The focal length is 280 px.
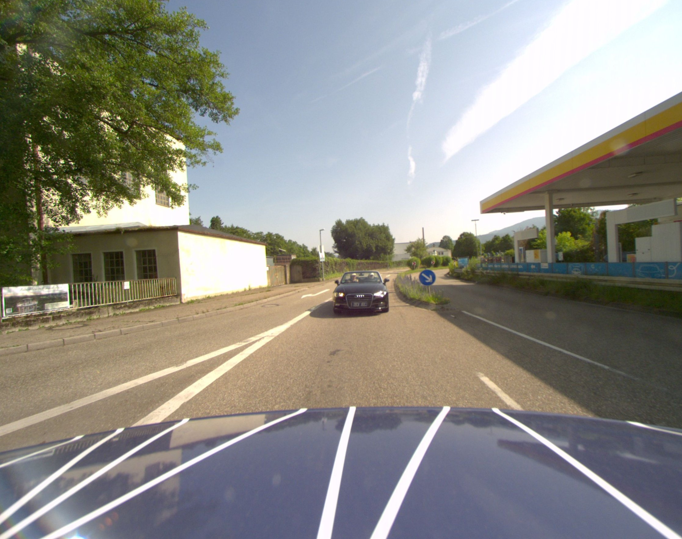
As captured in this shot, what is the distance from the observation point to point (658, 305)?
688 centimetres

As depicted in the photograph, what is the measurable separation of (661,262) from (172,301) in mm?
17951

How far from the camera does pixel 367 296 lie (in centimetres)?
862

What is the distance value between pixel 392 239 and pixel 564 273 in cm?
5878

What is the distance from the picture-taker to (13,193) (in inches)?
308

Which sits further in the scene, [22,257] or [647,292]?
[22,257]

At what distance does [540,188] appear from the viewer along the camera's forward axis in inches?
475

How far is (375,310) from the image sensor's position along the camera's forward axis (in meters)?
9.60

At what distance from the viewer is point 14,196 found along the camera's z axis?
26.2ft

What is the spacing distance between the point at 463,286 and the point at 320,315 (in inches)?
445

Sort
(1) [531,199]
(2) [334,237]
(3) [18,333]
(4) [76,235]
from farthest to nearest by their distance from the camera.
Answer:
(2) [334,237] → (1) [531,199] → (4) [76,235] → (3) [18,333]

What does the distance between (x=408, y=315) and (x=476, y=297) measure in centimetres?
497

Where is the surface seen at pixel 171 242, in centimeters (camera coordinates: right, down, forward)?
(-748, -120, 1269)

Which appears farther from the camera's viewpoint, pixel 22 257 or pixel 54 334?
pixel 22 257

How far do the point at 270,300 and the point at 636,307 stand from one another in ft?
43.5

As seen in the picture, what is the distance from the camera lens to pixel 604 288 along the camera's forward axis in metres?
8.77

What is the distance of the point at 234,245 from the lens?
17603 mm

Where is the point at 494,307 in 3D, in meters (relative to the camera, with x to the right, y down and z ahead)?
(5.36, 1.31, 9.44)

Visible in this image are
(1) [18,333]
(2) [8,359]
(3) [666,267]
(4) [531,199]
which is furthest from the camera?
(4) [531,199]

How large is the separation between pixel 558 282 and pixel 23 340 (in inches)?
659

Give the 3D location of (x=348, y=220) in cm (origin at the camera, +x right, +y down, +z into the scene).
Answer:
(213, -1248, 7129)

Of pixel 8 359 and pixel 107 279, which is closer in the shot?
pixel 8 359

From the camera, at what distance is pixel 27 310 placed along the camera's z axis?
24.8 feet
